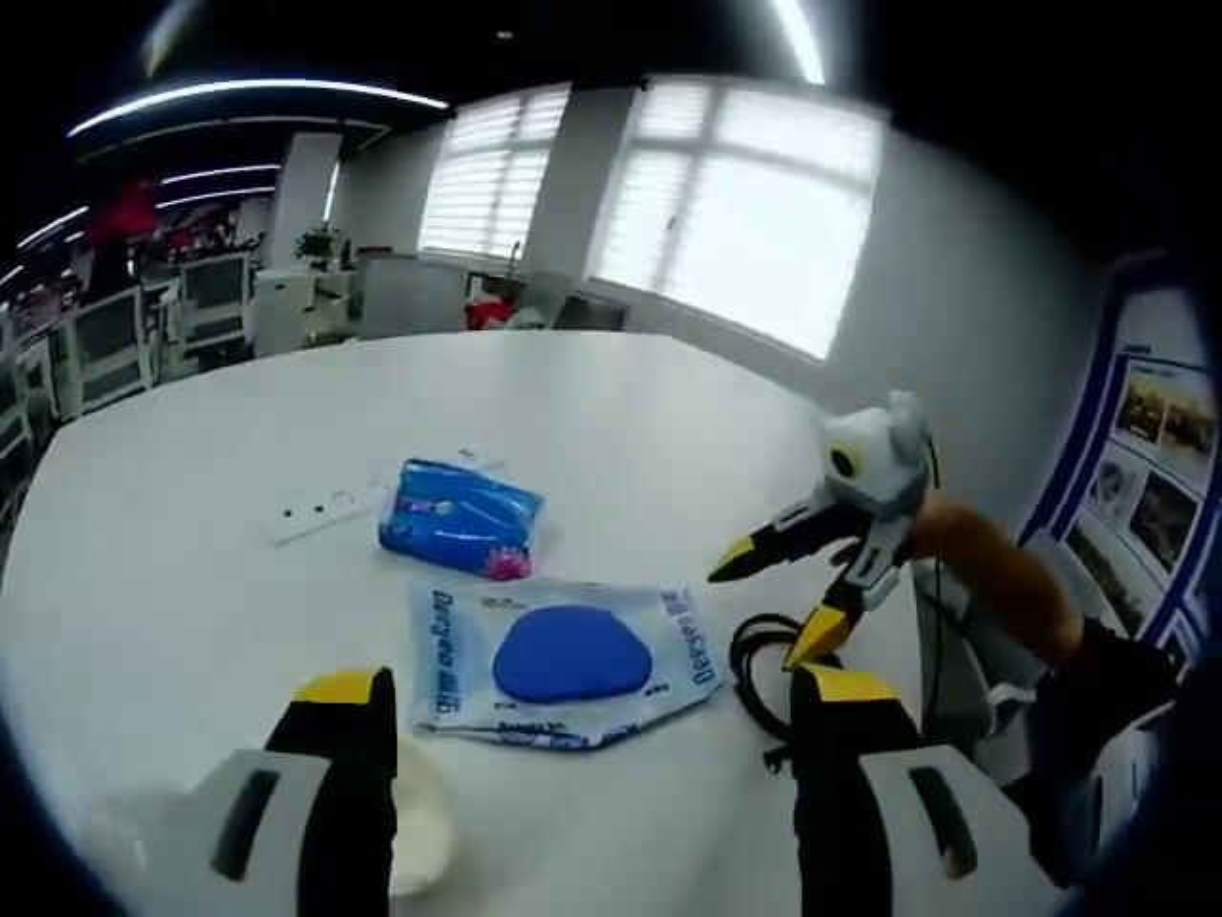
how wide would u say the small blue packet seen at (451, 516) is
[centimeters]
Looks like 8.1 cm.

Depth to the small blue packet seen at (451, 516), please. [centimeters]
Depth: 31.6 cm.

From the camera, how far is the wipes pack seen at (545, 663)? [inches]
Estimated at 9.7 in.

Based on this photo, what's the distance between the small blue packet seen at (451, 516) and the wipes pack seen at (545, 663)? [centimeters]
Around 14.4 cm, point to point.

